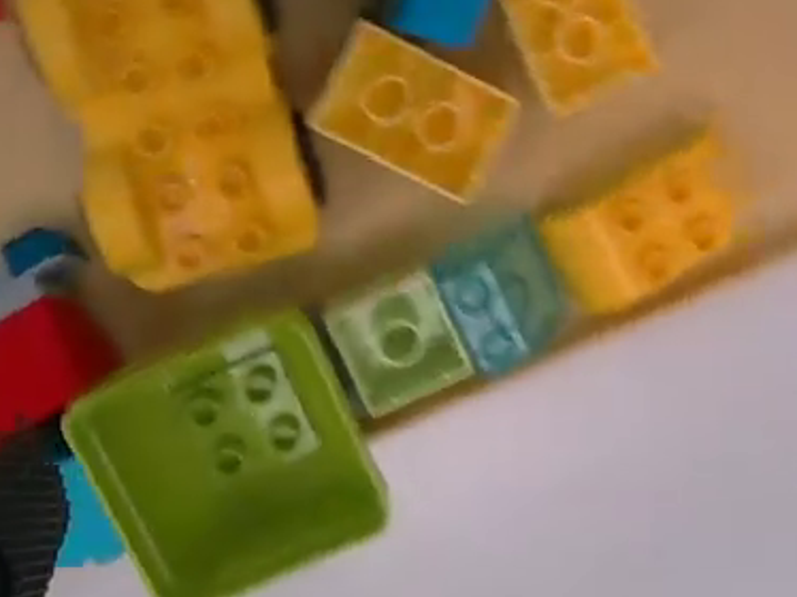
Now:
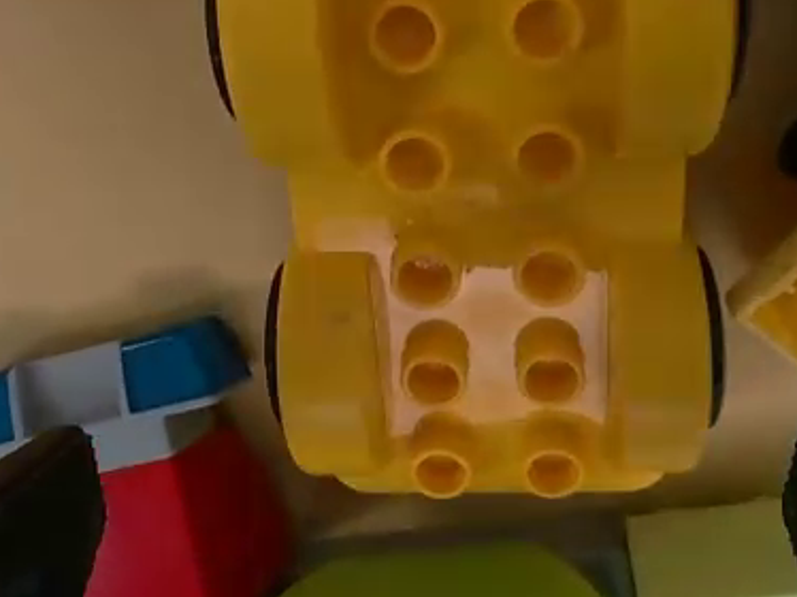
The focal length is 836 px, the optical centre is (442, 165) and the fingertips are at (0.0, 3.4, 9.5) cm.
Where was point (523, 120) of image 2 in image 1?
[178, 51]
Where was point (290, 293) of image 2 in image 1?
[88, 173]
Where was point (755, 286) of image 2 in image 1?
[317, 111]
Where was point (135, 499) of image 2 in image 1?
[22, 326]
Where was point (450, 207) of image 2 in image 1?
[159, 107]
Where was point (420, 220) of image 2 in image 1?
[144, 116]
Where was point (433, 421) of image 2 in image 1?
[180, 230]
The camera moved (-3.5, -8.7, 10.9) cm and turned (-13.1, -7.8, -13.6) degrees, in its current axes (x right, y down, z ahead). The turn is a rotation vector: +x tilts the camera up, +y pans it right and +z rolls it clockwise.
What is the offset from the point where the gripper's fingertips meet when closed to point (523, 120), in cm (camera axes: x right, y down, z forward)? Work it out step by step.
Match in image 1: (178, 51)
Lens distortion: small
Corrected for the turn = (178, 51) rotated by (13.1, 7.8, 13.6) degrees = (343, -194)
Shift in y = -194 − 120 = -314 px
Pixels from centre = -194 − 165 = -359 px
Depth = (focal length × move down − pixels from centre × move ahead) / shift = (836 × (-8.7) − (-359) × 10.9) / (-314) = (-7273.2 − (-3913.1)) / (-314) = -3360.1 / (-314) = 10.7 cm
Right of the camera = (x − centre x) × depth / focal length = (523 − 442) × 10.7 / 836 = 1.0 cm
Down from the camera = (y − centre y) × depth / focal length = (120 − 165) × 10.7 / 836 = -0.6 cm
From the fingertips = (right, down, depth) − fingertips = (1.0, -0.6, 10.7) − (0.0, 3.4, 9.5) = (1.0, -4.0, 1.2) cm
Between the fingers? no
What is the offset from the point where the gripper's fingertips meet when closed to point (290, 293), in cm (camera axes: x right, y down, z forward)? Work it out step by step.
Match in image 1: (88, 173)
Lens distortion: small
Corrected for the turn = (88, 173) rotated by (13.1, 7.8, 13.6) degrees = (236, -86)
Shift in y = -86 − 293 = -379 px
Pixels from centre = -86 − 165 = -251 px
Depth = (focal length × move down − pixels from centre × move ahead) / shift = (836 × (-8.7) − (-251) × 10.9) / (-379) = (-7273.2 − (-2735.9)) / (-379) = -4537.3 / (-379) = 12.0 cm
Right of the camera = (x − centre x) × depth / focal length = (290 − 442) × 12.0 / 836 = -2.2 cm
Down from the camera = (y − centre y) × depth / focal length = (293 − 165) × 12.0 / 836 = 1.8 cm
From the fingertips = (right, down, depth) − fingertips = (-2.2, 1.8, 12.0) − (0.0, 3.4, 9.5) = (-2.2, -1.6, 2.5) cm
Between the fingers? no
